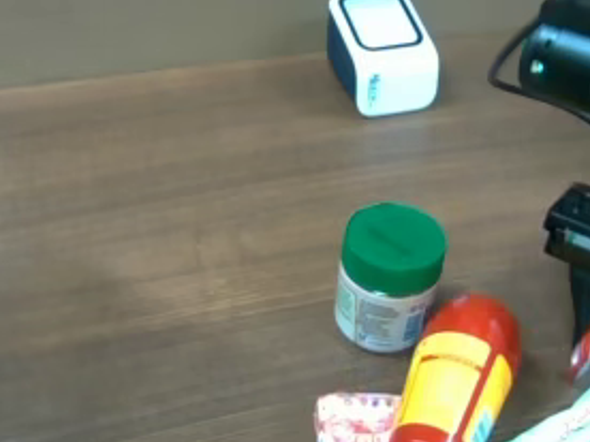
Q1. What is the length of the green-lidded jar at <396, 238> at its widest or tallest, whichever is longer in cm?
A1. Approx. 10.0 cm

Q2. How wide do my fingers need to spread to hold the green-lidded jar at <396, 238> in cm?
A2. Approx. 6.1 cm

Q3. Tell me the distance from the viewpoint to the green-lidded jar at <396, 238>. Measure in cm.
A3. Approx. 44.6 cm

